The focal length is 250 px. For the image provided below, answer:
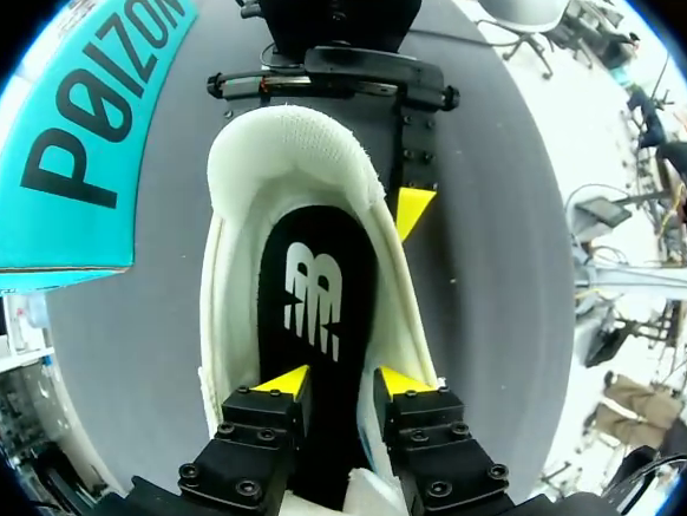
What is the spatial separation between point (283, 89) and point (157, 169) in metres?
0.143

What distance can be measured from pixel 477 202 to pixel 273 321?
162 millimetres

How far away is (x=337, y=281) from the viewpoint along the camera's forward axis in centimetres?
12.1

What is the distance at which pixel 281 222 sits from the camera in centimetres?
12.0

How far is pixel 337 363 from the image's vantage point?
4.72 inches

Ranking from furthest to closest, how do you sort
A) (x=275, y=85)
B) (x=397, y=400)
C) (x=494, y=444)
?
(x=494, y=444), (x=275, y=85), (x=397, y=400)

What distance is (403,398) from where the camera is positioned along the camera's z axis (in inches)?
3.03

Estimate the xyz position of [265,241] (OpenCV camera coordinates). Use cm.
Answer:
(-3.9, -0.8, 11.9)

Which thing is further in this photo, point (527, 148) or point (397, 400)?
point (527, 148)

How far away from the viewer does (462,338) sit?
0.160 m

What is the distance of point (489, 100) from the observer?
0.564 ft

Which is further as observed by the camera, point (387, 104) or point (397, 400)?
point (387, 104)

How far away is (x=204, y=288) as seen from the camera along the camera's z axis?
0.079 meters

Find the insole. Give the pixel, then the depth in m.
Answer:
[316,301], 0.122 m

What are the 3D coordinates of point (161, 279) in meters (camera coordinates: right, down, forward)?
(-0.150, 0.015, 0.165)

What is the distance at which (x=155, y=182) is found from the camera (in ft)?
0.554

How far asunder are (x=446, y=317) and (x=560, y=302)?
0.126 metres

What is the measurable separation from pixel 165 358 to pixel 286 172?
192mm
